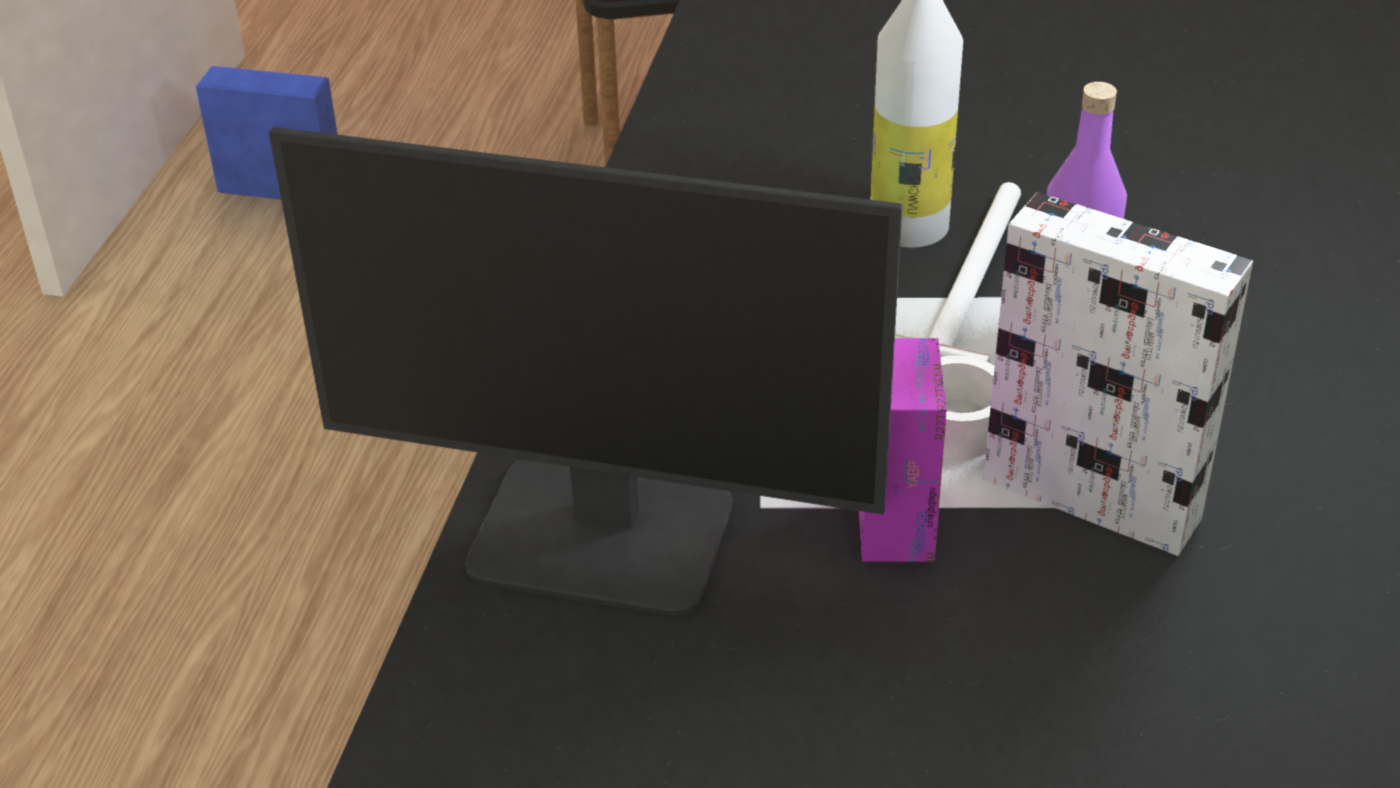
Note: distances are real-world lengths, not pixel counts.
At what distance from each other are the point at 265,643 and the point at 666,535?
3.428 feet

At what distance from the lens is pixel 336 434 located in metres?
3.00

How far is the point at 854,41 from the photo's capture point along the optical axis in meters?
2.51

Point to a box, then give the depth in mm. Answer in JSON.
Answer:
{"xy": [911, 458], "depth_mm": 1713}

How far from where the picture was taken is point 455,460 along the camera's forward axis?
2.95m

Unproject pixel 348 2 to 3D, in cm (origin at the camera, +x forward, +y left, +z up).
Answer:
(402.9, 71.6, 79.7)

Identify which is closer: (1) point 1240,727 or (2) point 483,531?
(1) point 1240,727

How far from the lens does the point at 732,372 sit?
5.436 feet

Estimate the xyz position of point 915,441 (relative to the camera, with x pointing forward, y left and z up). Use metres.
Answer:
(1.700, -0.185, -0.041)

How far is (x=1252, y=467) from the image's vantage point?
74.17 inches

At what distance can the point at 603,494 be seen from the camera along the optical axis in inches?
70.86

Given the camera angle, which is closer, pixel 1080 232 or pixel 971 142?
pixel 1080 232

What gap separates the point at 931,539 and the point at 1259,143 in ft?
2.68

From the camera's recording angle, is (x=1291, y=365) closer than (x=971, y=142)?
Yes

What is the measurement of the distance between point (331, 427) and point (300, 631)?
94.3cm

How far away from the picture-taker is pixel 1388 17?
8.306 ft

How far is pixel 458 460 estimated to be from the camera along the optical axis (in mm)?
2950

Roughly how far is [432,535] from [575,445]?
44.01 inches
